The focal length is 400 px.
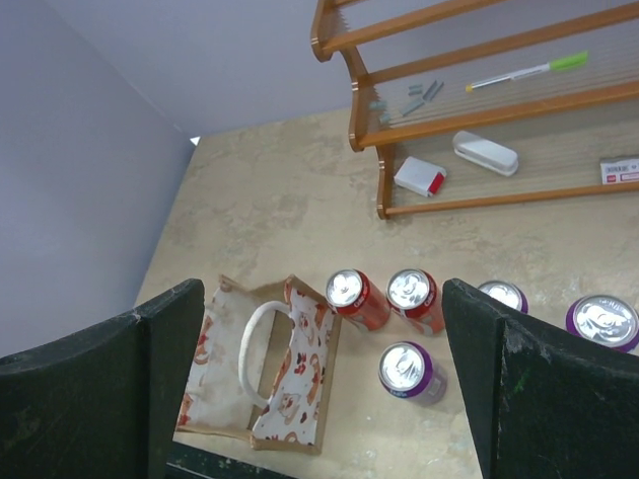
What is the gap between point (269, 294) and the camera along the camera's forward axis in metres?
0.561

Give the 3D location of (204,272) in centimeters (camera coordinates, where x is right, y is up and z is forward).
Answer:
(-23.8, -6.9, 82.8)

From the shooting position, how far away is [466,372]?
124 millimetres

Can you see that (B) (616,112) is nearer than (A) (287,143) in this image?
Yes

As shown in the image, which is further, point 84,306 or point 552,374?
point 84,306

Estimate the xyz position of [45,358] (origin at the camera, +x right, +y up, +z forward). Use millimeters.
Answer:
(-53, -23, 76)

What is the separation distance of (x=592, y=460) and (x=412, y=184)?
62.5 centimetres

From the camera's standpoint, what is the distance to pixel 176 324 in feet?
0.399

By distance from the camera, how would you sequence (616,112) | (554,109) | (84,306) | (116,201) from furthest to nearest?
1. (116,201)
2. (84,306)
3. (616,112)
4. (554,109)

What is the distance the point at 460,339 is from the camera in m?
0.129

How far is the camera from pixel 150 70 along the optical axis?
2.942 feet

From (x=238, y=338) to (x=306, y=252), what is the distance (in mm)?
205

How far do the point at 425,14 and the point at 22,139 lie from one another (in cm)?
73.4

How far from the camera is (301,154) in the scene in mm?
856

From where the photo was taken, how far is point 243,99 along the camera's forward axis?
0.917 m

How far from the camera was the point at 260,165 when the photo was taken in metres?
0.902

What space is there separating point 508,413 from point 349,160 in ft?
2.356

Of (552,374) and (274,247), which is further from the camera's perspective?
(274,247)

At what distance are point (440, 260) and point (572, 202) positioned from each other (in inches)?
7.96

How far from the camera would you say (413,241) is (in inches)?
25.43

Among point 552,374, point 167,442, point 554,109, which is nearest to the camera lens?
point 552,374

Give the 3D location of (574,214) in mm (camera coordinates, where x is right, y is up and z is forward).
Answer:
(360, 36, 550)

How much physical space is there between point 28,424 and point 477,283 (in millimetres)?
578
